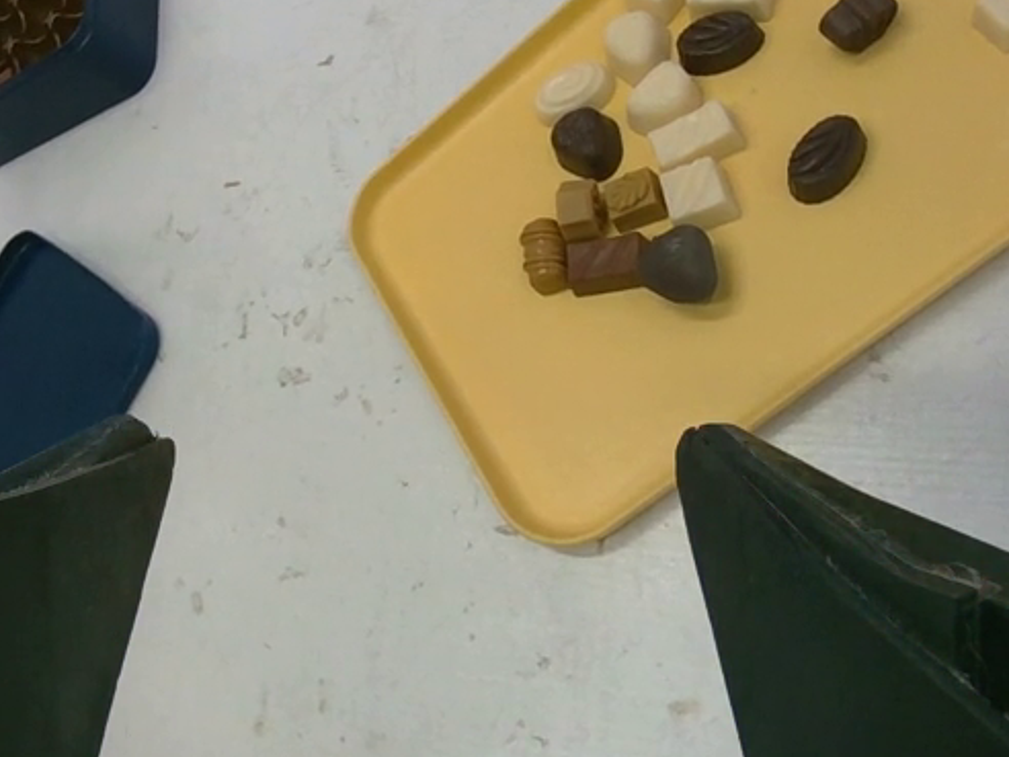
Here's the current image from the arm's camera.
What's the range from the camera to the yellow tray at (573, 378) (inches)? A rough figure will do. 15 in.
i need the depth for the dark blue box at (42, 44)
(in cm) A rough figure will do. 62 cm.
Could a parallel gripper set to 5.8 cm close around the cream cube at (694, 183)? Yes.
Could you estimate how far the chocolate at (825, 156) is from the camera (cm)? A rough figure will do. 34 cm.
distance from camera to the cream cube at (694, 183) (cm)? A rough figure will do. 36 cm.
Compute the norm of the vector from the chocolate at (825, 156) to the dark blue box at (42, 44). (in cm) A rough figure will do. 52 cm.
